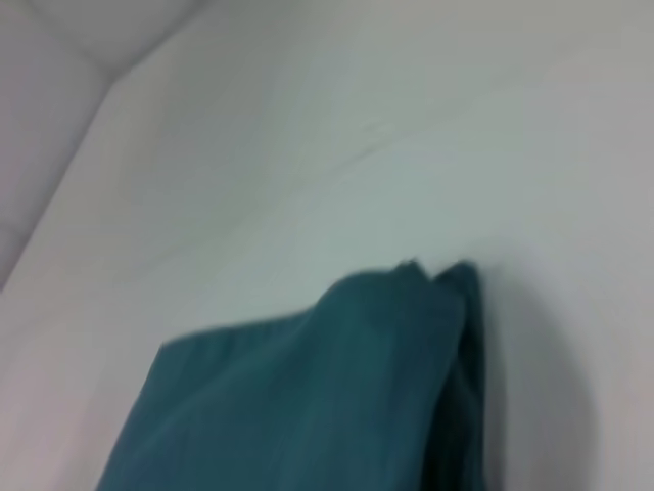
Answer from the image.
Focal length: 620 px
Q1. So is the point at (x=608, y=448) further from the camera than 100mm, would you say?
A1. yes

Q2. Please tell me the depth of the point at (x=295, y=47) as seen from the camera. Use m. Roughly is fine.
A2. 0.69

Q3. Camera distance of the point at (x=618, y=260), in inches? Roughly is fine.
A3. 11

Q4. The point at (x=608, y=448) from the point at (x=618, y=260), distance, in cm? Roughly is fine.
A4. 8

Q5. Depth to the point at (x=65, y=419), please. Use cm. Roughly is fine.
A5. 55

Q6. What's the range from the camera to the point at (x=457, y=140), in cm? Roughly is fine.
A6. 40

